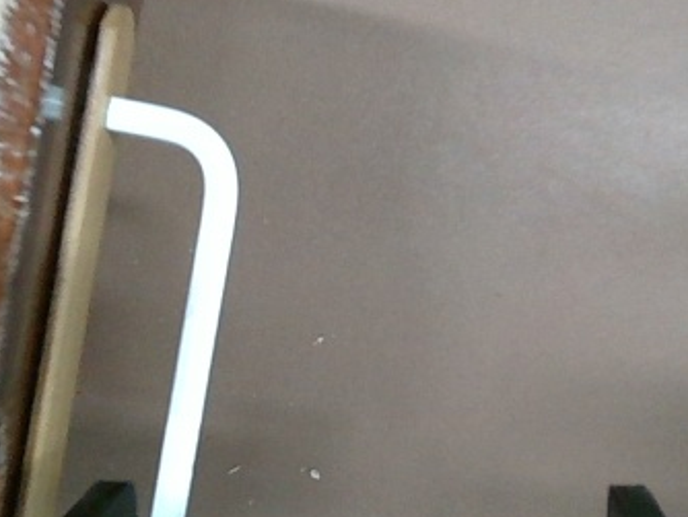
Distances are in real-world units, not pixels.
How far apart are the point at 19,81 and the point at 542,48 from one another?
24.3 centimetres

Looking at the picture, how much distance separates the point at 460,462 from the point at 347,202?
0.388ft

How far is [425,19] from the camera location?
326 millimetres

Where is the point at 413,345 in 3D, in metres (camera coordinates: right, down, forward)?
(0.029, 0.036, 0.332)

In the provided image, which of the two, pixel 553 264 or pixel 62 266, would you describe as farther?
pixel 553 264

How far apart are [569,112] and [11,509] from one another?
0.851 ft

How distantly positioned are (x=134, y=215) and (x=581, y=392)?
199mm

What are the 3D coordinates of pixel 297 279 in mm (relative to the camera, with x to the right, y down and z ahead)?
(-18, 8, 329)

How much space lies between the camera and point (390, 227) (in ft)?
1.08

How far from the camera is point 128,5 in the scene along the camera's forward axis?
179mm

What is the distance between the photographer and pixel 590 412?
0.34 meters

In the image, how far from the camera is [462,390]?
334 mm

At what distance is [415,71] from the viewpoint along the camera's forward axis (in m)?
0.33

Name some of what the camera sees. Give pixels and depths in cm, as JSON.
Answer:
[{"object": "handle", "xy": [200, 340], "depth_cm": 15.2}]

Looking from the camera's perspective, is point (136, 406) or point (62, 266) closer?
point (62, 266)

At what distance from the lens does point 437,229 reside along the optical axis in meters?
0.33

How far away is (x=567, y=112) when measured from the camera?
330 mm
